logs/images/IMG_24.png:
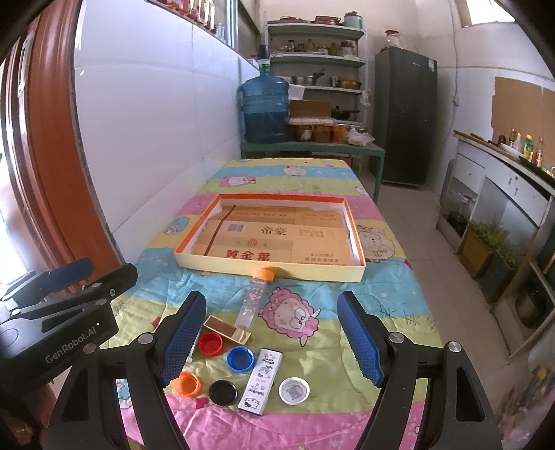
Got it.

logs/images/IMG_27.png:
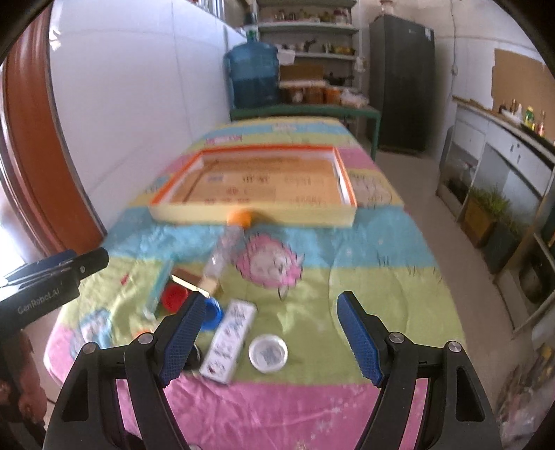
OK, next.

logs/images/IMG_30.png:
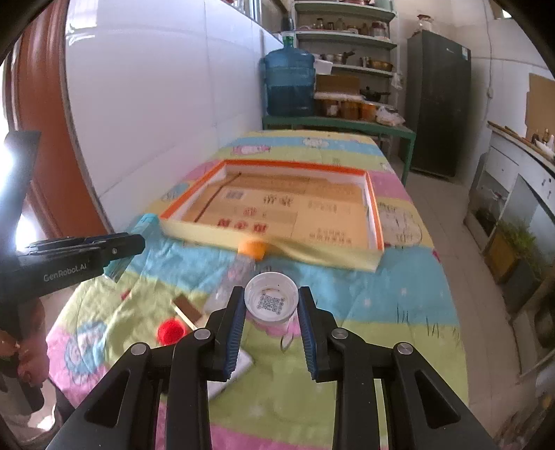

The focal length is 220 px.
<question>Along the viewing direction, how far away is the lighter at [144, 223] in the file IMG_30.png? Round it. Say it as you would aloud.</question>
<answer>Nineteen centimetres</answer>
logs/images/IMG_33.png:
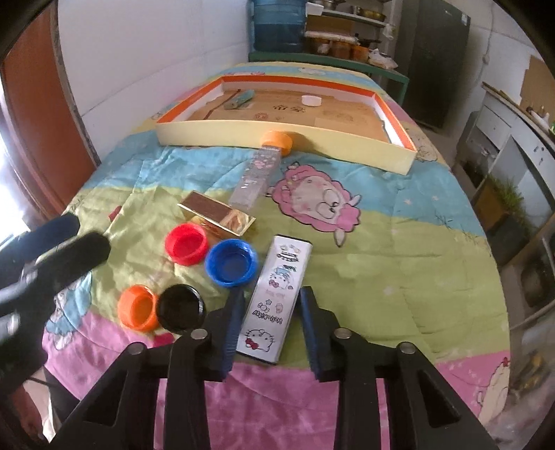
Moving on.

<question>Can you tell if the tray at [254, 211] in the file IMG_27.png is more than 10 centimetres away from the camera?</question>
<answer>Yes</answer>
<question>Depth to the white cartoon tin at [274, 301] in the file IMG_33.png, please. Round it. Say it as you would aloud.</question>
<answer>Eleven centimetres</answer>
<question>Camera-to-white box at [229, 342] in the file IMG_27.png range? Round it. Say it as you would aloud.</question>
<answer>Sixteen centimetres</answer>
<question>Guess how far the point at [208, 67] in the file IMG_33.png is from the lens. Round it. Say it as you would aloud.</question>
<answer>Fifty centimetres</answer>
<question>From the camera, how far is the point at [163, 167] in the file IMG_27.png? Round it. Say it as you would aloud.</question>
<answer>Forty-nine centimetres</answer>
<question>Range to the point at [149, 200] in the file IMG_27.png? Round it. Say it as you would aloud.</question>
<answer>Thirty-six centimetres</answer>
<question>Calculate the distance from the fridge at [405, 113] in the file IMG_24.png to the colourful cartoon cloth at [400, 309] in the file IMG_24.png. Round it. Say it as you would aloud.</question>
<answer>Two hundred eleven centimetres</answer>
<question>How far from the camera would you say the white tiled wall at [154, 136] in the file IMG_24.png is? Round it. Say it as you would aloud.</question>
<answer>Forty centimetres</answer>
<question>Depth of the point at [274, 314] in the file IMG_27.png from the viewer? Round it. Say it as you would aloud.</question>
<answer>Nineteen centimetres</answer>
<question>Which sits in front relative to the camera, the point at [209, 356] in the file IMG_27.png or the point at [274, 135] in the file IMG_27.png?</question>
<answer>The point at [209, 356] in the file IMG_27.png</answer>
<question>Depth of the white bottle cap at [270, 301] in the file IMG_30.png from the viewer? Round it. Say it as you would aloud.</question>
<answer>Eleven centimetres</answer>
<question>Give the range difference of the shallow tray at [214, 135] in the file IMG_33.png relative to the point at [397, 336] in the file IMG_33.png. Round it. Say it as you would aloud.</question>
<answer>Eleven centimetres</answer>
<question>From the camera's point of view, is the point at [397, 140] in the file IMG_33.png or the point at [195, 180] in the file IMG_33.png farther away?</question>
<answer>The point at [397, 140] in the file IMG_33.png</answer>
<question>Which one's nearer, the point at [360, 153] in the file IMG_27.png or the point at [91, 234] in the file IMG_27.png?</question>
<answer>The point at [91, 234] in the file IMG_27.png</answer>
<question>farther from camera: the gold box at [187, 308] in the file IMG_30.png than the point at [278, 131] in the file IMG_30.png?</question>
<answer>No</answer>
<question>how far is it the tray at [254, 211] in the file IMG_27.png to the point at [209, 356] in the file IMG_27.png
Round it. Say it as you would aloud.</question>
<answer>Eighteen centimetres</answer>
